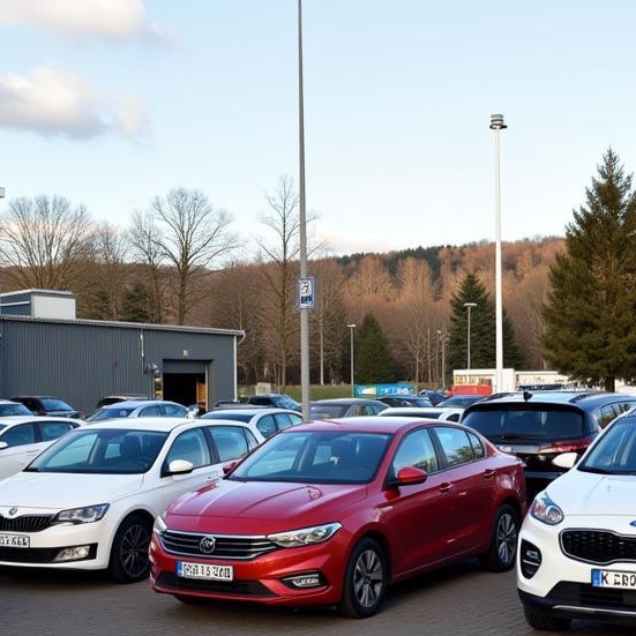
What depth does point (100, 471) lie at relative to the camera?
12.1m

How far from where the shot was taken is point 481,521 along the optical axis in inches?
467

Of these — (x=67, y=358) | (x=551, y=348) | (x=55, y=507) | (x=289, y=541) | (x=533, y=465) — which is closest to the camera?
(x=289, y=541)

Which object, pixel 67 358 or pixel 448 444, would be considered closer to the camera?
pixel 448 444

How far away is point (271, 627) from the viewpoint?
941 centimetres

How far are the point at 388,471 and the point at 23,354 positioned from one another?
1284 inches

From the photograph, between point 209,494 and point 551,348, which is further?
point 551,348

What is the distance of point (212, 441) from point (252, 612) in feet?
10.8

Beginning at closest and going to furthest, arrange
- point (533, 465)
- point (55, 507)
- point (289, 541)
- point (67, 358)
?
point (289, 541)
point (55, 507)
point (533, 465)
point (67, 358)

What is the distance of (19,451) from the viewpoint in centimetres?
1998

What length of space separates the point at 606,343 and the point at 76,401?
31517 millimetres

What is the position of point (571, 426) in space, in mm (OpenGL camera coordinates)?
(3197, -1377, -15639)

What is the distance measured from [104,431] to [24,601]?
263 cm

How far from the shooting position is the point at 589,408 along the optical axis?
52.2 ft

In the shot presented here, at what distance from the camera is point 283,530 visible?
928 cm

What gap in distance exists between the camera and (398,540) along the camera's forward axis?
10151 mm

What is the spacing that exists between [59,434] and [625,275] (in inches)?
1919

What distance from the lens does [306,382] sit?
26.5 m

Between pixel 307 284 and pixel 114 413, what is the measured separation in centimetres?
659

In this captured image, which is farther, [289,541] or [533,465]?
[533,465]

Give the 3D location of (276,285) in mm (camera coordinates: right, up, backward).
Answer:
(-2439, 1854, -71973)

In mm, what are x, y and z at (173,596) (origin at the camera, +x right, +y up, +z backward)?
(-1214, -2343, -10165)

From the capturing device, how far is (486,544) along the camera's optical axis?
12.0 m
